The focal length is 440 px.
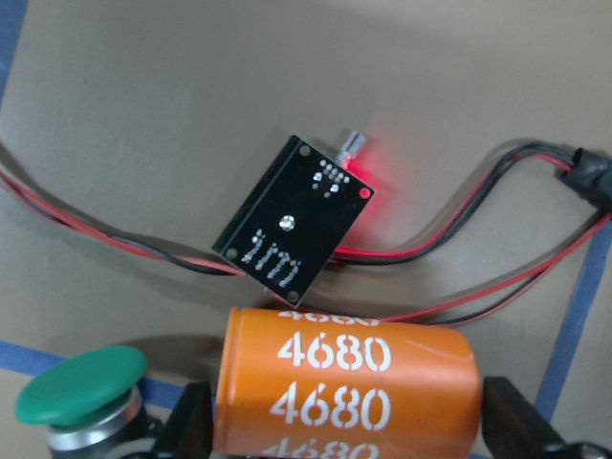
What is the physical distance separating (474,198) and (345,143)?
0.183 feet

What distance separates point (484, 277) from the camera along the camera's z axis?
0.180 meters

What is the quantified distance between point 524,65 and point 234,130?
11.6 cm

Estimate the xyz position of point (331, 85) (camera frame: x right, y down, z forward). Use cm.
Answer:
(0.8, -5.4, 16.6)

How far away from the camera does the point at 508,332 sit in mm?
183

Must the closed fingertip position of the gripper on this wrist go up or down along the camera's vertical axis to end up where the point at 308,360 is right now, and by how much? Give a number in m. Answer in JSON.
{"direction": "up", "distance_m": 0.021}

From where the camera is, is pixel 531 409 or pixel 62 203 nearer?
pixel 531 409

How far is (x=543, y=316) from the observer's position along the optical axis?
0.184 meters

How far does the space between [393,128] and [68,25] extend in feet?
0.402

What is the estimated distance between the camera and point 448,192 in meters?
0.175

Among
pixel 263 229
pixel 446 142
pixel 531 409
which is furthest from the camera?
pixel 446 142

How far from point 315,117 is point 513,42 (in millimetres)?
83

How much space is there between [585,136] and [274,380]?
15.5 cm

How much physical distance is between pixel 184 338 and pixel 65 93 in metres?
0.099

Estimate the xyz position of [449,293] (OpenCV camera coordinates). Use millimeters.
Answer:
(56, 26, 179)

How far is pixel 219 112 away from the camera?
0.163 m

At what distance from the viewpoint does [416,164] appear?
172mm

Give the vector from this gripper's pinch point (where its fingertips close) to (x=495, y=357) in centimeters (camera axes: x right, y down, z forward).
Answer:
(6.5, -0.5, 2.3)

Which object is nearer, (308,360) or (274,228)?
(308,360)

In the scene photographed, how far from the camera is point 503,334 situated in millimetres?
183

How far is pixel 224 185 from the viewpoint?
0.543ft

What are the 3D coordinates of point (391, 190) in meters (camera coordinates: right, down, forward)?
(0.032, -0.015, 0.172)

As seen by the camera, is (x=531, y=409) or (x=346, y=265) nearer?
(x=531, y=409)

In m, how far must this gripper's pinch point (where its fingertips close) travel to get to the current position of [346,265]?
0.046

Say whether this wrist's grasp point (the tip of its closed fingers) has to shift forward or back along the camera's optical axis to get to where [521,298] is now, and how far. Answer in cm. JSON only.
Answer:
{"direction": "forward", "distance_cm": 2.2}

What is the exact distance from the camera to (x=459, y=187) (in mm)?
175

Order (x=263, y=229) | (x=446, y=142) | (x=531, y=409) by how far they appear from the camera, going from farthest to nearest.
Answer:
(x=446, y=142) → (x=263, y=229) → (x=531, y=409)
